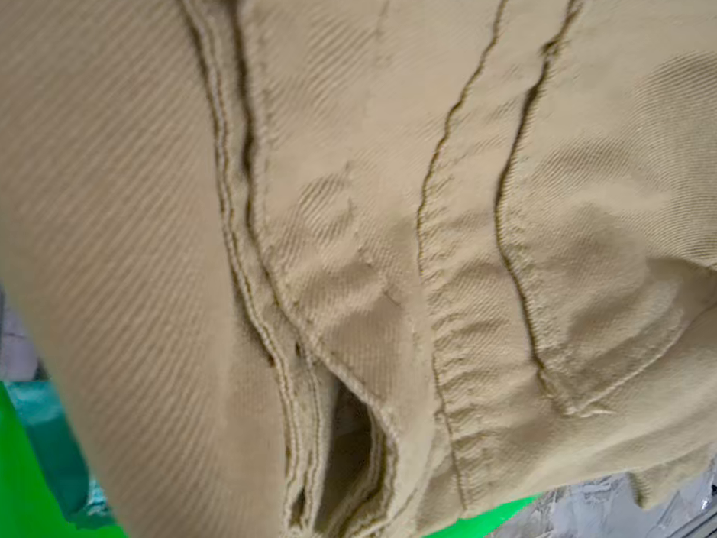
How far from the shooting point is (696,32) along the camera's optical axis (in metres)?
0.172

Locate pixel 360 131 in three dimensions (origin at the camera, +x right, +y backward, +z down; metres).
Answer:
(-0.001, -0.106, -0.026)

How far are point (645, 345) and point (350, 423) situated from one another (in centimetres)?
11.7

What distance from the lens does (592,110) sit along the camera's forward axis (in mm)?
165

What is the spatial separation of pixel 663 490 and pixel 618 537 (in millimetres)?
402

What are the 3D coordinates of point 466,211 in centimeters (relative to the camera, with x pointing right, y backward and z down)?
(2.8, -15.1, -1.5)

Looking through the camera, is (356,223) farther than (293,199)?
Yes

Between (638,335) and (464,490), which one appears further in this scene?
(638,335)

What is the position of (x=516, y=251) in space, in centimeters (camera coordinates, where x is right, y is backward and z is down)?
(4.4, -16.7, -0.5)

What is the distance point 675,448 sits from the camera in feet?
0.696

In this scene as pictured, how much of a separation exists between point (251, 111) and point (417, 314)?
0.080m

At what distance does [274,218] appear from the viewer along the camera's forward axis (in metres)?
0.090

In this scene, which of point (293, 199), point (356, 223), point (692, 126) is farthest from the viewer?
point (692, 126)

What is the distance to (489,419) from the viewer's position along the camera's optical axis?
0.166 m

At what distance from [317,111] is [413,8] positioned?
0.031 meters

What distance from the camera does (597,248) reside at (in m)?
0.185

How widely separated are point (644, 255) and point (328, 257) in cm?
13.5

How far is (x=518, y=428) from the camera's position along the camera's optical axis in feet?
0.564

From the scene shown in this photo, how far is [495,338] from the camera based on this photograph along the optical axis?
6.50 inches

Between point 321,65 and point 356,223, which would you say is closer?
point 321,65

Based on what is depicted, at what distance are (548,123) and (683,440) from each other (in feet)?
0.416

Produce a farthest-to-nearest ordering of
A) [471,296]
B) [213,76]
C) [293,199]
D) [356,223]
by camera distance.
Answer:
[471,296] > [356,223] > [293,199] > [213,76]

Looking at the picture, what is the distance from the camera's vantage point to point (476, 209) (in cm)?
15.3
